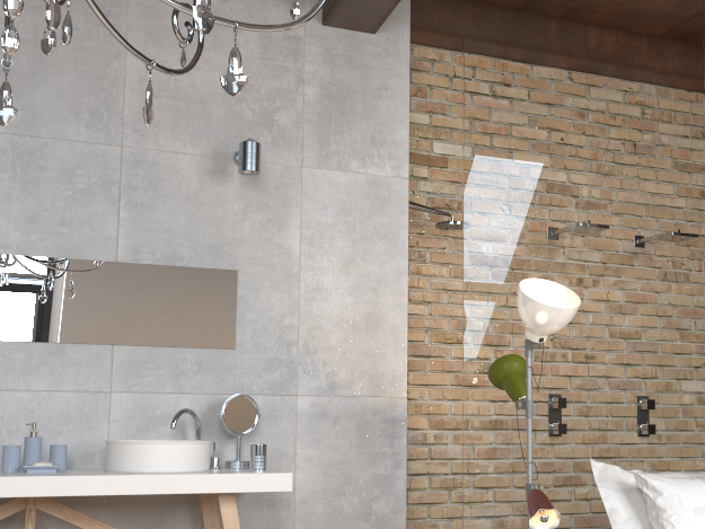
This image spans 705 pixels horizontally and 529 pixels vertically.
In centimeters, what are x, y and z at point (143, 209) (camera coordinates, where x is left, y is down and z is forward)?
(96, -25, 470)

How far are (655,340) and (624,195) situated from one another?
0.73m

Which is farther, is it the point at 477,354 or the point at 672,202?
the point at 672,202

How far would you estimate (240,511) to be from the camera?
183 inches

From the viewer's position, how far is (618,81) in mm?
4967

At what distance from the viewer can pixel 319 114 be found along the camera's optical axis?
5.07 m

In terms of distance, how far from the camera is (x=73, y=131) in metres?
4.64

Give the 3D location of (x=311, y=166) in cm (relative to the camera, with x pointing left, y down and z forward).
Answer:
(20, -49, 502)

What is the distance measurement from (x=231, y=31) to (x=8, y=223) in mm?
1418

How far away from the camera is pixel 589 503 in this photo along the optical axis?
15.0ft

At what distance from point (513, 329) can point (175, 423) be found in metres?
1.57

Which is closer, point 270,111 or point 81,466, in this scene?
point 81,466

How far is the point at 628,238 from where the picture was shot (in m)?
4.86

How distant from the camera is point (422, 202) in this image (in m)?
5.67

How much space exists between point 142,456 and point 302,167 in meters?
1.66

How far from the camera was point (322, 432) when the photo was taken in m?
4.84

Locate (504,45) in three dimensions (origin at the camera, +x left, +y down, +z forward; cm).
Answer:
(-73, -104, 476)

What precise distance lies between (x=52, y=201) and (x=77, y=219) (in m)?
0.13

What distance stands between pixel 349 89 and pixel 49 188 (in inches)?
61.4

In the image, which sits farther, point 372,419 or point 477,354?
point 372,419

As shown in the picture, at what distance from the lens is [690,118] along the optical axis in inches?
201
